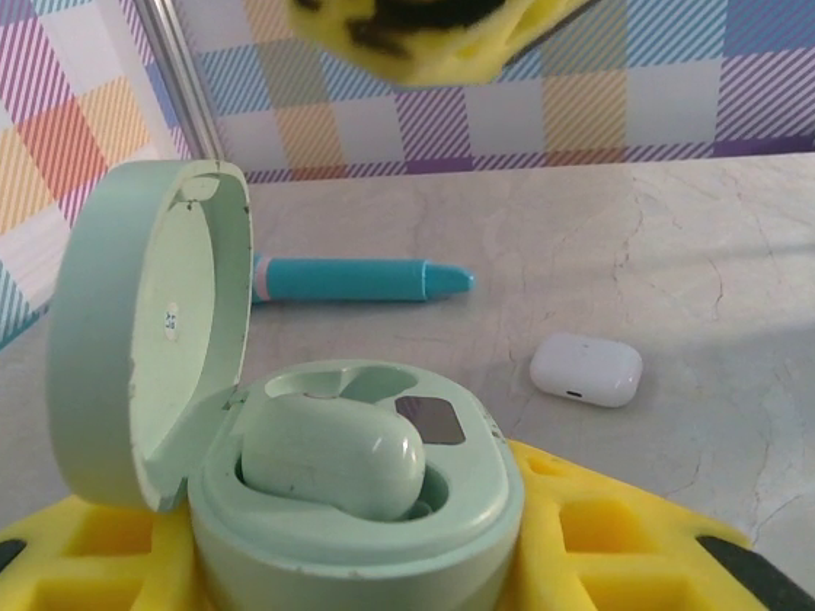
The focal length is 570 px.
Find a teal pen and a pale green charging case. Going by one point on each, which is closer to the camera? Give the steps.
Teal pen: at (348, 281), depth ≈ 45.4 cm
Pale green charging case: at (348, 547), depth ≈ 5.2 cm
Depths: 5.2 < 45.4
Answer: pale green charging case
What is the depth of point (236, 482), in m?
0.062
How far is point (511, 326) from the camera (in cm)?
40.3
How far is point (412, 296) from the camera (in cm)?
43.9
